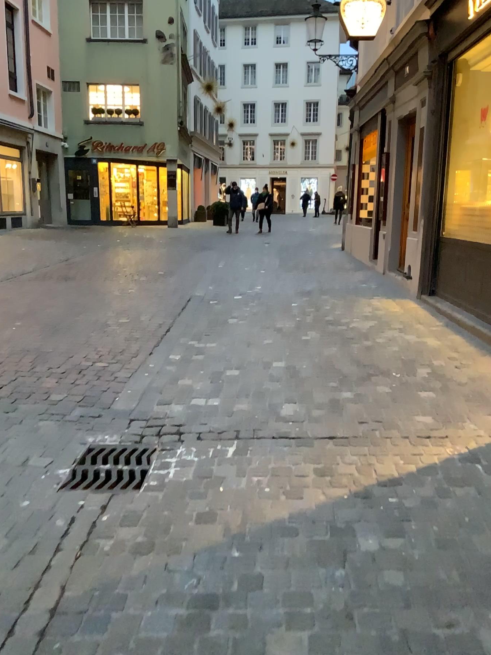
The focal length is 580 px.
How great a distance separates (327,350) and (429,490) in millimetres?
2277

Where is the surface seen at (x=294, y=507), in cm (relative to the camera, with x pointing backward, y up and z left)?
(-240, -73, -20)

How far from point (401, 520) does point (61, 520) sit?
4.39 feet

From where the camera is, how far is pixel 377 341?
16.2 ft

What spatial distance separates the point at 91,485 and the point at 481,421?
2.11 metres

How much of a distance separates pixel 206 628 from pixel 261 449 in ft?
4.16

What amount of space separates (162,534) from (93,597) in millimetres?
392

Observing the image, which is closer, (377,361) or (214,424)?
(214,424)

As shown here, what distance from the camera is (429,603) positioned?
1836 millimetres

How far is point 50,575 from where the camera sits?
1.99 metres

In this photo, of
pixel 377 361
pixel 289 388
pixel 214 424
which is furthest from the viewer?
pixel 377 361

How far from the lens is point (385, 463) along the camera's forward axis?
9.11ft

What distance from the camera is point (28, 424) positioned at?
10.7ft

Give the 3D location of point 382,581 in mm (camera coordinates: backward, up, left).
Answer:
(-1941, -837, -453)

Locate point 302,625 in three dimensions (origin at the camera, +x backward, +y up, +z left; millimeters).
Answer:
(-1750, -883, -171)

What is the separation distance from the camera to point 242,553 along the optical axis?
2.09 metres

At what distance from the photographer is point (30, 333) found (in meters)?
4.96

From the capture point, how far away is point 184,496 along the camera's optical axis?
2.51 metres

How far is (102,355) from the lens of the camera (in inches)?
180

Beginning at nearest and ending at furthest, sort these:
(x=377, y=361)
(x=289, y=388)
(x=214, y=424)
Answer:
(x=214, y=424), (x=289, y=388), (x=377, y=361)

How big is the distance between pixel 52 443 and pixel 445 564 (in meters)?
1.98
